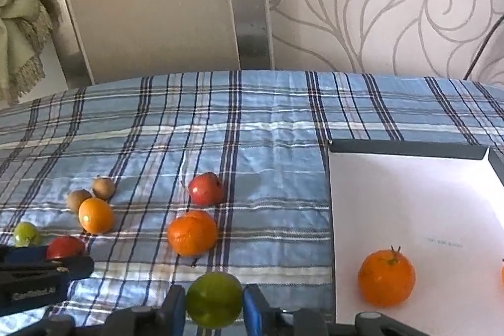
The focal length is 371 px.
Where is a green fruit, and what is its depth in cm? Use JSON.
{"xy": [214, 299], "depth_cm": 14.3}
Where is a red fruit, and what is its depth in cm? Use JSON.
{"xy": [65, 247], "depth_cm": 27.8}
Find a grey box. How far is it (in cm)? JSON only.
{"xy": [415, 196], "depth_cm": 30.1}
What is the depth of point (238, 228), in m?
0.314
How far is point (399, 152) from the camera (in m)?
0.316
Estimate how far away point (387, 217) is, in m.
0.291
